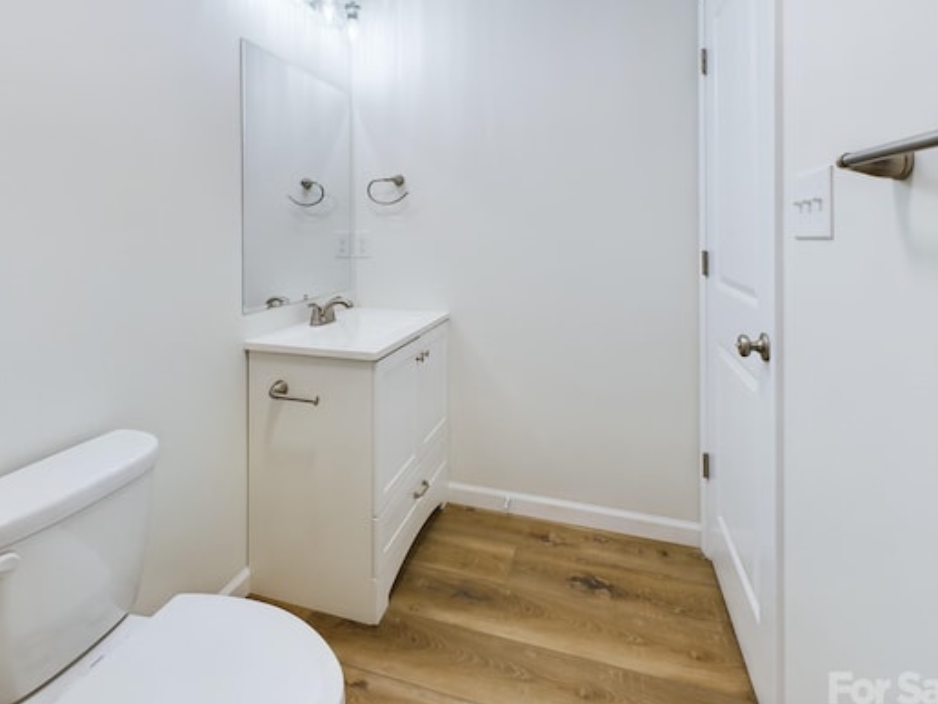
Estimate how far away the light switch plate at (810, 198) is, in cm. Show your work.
Opposite edges: (811, 170), (811, 240)
Physical size ≈ 12.6 cm
Size in pixels = 240 - 170 = 70 px
Focal length ≈ 550 px
Distance from the camera = focal length × physical size / size in pixels = 550 × 12.6 / 70 = 99.0 cm
